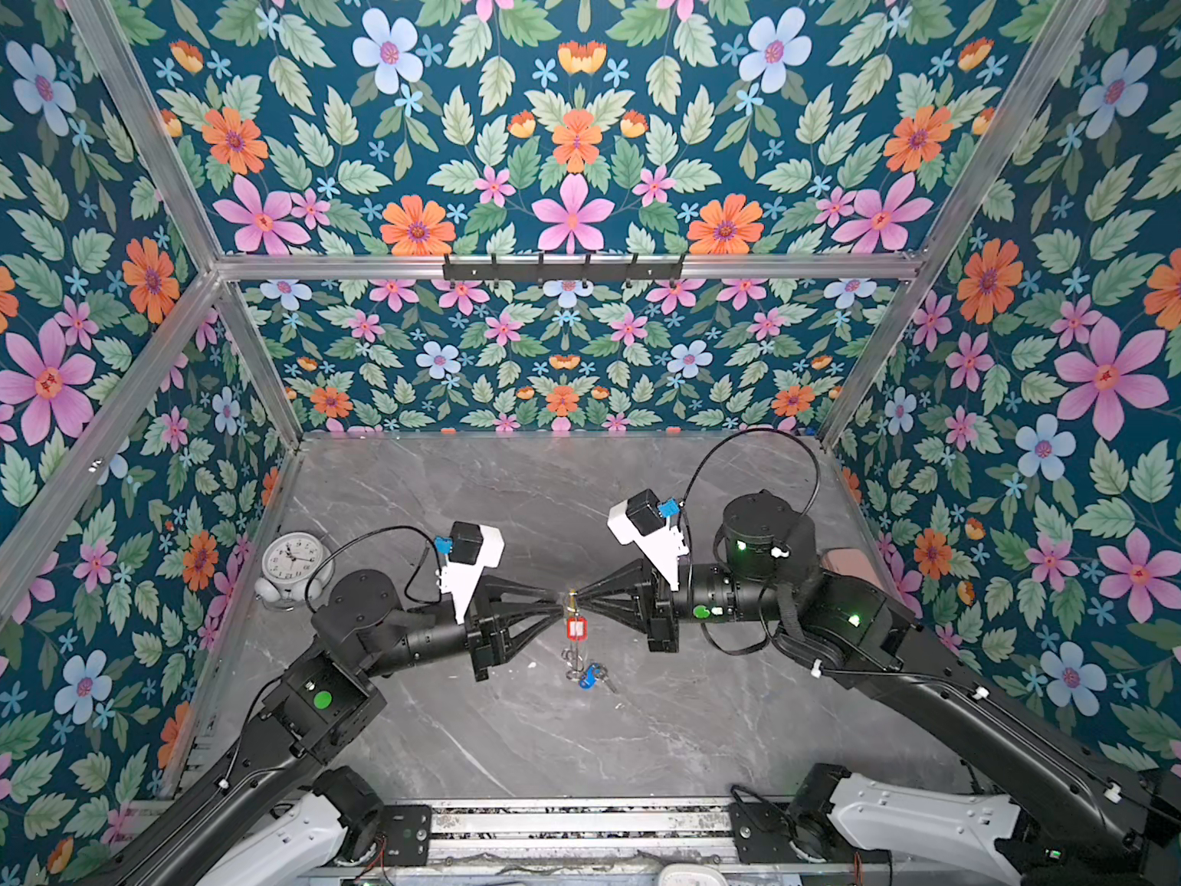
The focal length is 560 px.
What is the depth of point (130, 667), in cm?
79.6
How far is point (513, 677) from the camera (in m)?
0.90
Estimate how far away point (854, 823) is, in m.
0.61
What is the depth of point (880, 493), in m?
1.11
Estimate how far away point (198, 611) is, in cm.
94.7
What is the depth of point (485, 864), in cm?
73.9
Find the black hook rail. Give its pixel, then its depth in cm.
(539, 272), 93.3 cm
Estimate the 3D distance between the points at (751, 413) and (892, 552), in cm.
38.9
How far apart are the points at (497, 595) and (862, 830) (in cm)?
47.4
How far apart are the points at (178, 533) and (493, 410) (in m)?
0.63
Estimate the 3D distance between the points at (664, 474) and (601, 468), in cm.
13.3
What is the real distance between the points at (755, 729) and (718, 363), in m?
0.68
